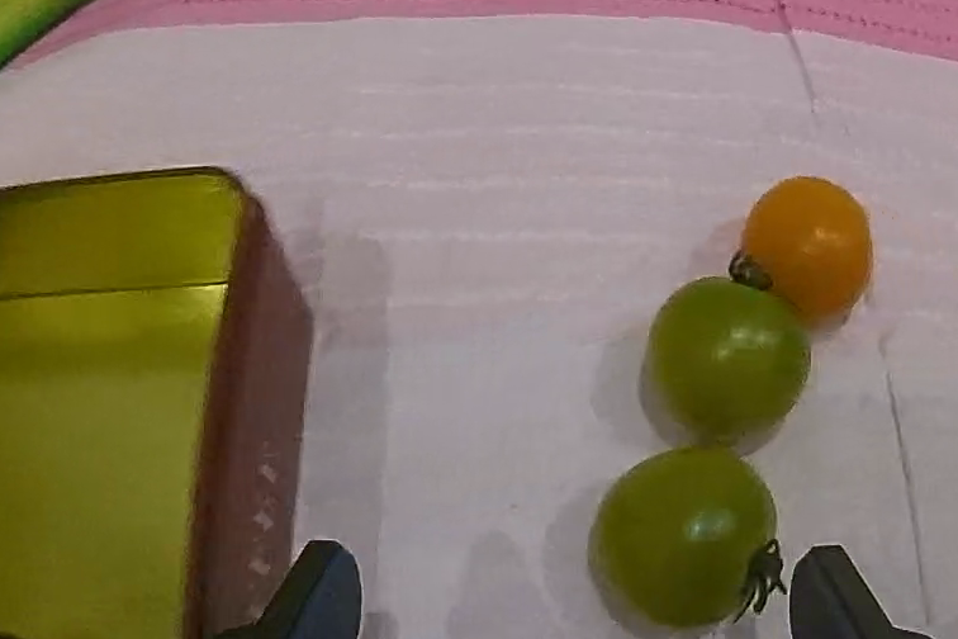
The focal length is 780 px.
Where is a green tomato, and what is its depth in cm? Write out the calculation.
Position in the image: (726, 350)
Opposite edges: (692, 283), (764, 427)
Size in the image = √((764 - 692)² + (427 - 283)²) = 161 px
Actual size ≈ 3.4 cm
Depth = focal length × actual size / size in the image = 780 × 3.4 / 161 = 16.5 cm
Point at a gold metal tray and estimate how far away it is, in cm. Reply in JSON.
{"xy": [22, 407], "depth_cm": 17.6}
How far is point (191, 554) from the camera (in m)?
0.116
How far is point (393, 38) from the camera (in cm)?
24.7
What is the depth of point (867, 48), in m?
0.251
